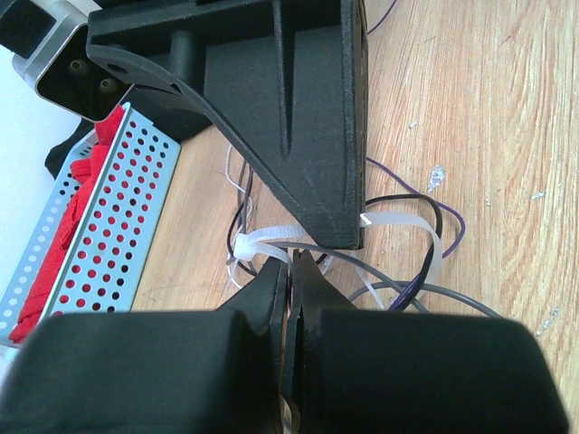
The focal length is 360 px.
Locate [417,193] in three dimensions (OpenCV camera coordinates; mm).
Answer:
(76, -14, 209)

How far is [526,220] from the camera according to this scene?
0.164 m

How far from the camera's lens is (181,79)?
0.116 meters

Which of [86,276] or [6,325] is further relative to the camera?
[6,325]

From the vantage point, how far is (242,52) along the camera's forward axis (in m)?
0.119

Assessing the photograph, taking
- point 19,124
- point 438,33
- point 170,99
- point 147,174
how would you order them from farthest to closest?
point 19,124 → point 147,174 → point 438,33 → point 170,99

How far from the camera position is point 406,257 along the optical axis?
198mm

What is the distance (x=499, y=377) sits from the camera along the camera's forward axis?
0.031 meters

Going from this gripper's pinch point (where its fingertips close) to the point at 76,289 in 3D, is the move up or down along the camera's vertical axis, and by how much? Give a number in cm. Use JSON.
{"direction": "down", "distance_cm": 5.3}

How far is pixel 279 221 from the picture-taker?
0.935ft

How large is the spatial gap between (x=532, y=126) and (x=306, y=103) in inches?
5.43

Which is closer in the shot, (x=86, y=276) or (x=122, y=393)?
(x=122, y=393)

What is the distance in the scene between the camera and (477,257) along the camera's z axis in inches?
6.80

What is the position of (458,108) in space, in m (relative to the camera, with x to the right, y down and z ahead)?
(0.102, -0.066, 0.214)

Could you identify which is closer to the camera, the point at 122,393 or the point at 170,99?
the point at 122,393

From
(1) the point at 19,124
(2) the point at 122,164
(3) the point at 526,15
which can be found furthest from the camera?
(1) the point at 19,124

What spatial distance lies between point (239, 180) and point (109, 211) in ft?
0.499

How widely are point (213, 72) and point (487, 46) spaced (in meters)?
0.185

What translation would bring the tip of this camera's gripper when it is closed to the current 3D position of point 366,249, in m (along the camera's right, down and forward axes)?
(0.054, 0.001, 0.068)

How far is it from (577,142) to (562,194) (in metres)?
0.027

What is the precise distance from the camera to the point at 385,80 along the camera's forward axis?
0.872ft

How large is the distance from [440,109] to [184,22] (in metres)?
0.169

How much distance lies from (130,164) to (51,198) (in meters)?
0.203

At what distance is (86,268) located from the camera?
35.5 centimetres

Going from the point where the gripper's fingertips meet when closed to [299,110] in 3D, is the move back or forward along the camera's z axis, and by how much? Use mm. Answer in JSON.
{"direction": "back", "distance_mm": 38}

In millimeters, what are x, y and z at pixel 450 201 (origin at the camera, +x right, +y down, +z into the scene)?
(88, -9, 193)

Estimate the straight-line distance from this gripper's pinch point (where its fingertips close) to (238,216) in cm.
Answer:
17.6
